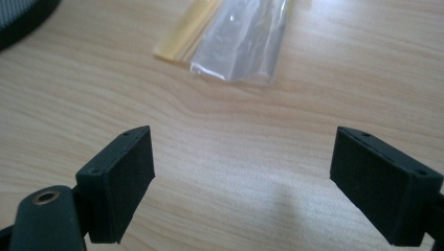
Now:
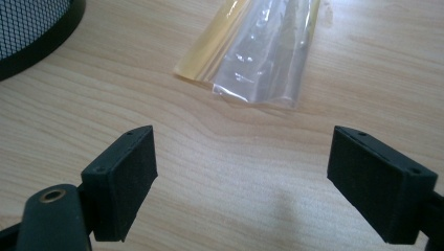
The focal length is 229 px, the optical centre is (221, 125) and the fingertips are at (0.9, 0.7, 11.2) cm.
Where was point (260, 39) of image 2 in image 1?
[239, 20]
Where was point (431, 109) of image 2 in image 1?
[403, 85]
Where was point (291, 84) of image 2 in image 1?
[268, 62]
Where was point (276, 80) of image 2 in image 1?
[253, 58]
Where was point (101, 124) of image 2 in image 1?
[79, 104]
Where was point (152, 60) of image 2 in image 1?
[132, 41]
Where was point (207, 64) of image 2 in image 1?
[187, 44]
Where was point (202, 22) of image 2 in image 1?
[182, 4]
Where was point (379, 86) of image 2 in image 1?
[355, 64]
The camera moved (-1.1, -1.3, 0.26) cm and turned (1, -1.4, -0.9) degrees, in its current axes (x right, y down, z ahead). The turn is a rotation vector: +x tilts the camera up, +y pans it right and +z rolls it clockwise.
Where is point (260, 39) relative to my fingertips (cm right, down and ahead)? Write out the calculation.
Same point in image 1: (239, 20)
Lens distortion: small
Corrected for the turn = (239, 20) rotated by (-1, 1.4, 0.9) degrees = (246, 25)
Disparity in x = 246 - 260 = -14 px
Pixels from centre = 246 - 221 = 25 px
Depth = (focal length * move right - pixels from centre * move ahead) / disparity = (229 * (-1.1) - 25 * 0.26) / (-14) = (-251.9 - 6.5) / (-14) = -258.4 / (-14) = 18.5 cm
Right of the camera = (x - centre x) * depth / focal length = (260 - 221) * 18.5 / 229 = 3.2 cm
Down from the camera = (y - centre y) * depth / focal length = (39 - 125) * 18.5 / 229 = -6.9 cm
From the fingertips = (right, down, depth) - fingertips = (3.2, -6.9, 18.5) - (0.9, 0.7, 11.2) = (2.3, -7.6, 7.3) cm
If I closed now, would that point be between the fingertips? no
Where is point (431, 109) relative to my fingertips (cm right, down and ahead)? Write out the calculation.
Same point in image 1: (403, 85)
Lens distortion: small
Corrected for the turn = (403, 85) rotated by (-1, 1.4, 0.9) degrees = (412, 91)
Disparity in x = 412 - 431 = -19 px
Pixels from centre = 412 - 221 = 191 px
Depth = (focal length * move right - pixels from centre * move ahead) / disparity = (229 * (-1.1) - 191 * 0.26) / (-19) = (-251.9 - 49.66) / (-19) = -301.56 / (-19) = 15.9 cm
Right of the camera ~ 14.8 cm
Down from the camera ~ -1.1 cm
From the fingertips = (right, down, depth) - fingertips = (14.8, -1.1, 15.9) - (0.9, 0.7, 11.2) = (13.9, -1.8, 4.7) cm
If I closed now, would that point be between the fingertips? no
